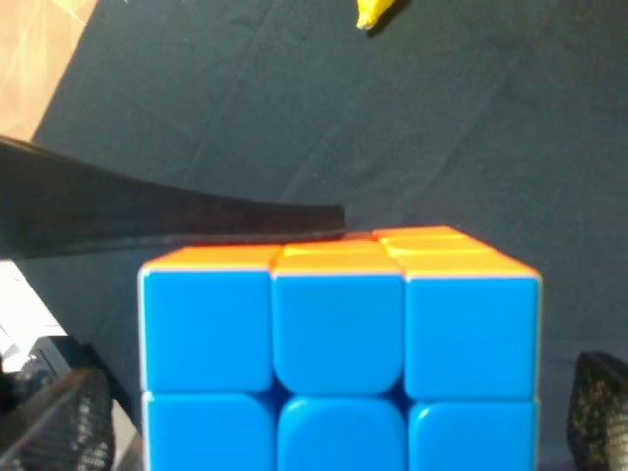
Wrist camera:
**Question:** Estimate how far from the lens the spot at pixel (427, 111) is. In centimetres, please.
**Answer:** 41.5 cm

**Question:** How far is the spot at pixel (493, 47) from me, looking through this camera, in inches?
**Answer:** 15.6 in

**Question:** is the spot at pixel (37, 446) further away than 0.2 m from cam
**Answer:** no

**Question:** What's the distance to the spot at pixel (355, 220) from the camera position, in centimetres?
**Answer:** 43.3 cm

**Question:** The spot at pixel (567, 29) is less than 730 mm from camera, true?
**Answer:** yes

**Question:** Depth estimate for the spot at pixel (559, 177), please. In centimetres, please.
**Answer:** 36.5 cm

